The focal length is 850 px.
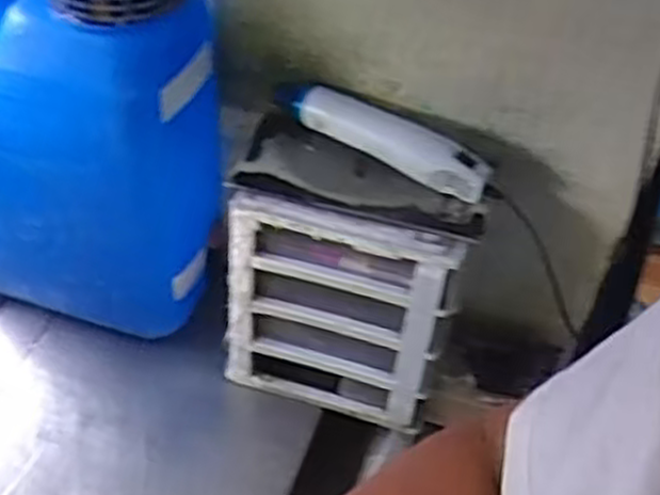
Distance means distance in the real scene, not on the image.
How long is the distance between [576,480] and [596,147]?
0.523m

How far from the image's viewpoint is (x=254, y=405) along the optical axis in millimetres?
916

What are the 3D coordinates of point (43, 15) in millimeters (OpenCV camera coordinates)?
(-243, -196, 716)

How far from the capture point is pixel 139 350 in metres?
0.960

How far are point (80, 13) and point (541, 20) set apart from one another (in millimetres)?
385

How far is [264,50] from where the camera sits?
818mm

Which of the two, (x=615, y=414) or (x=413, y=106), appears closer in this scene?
(x=615, y=414)

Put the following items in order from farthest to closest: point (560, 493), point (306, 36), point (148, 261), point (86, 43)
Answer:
point (148, 261), point (306, 36), point (86, 43), point (560, 493)

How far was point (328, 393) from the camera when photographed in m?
0.907

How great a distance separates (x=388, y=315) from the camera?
2.632 ft

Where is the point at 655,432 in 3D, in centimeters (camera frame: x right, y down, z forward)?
(10.2, 5.8, 27.2)

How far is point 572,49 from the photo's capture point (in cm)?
73.3

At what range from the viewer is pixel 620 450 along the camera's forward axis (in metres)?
0.297

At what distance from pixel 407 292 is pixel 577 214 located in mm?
190

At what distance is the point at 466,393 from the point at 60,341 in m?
0.449

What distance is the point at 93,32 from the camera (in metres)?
0.700

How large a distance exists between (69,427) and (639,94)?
2.084ft

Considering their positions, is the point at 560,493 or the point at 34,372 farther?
the point at 34,372

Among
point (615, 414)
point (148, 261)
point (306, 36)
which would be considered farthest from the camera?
point (148, 261)

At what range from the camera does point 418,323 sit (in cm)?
79.6

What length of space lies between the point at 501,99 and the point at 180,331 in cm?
44.9

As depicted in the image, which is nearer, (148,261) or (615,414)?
(615,414)

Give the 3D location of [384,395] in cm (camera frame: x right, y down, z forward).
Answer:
(5.5, 14.9, 87.5)
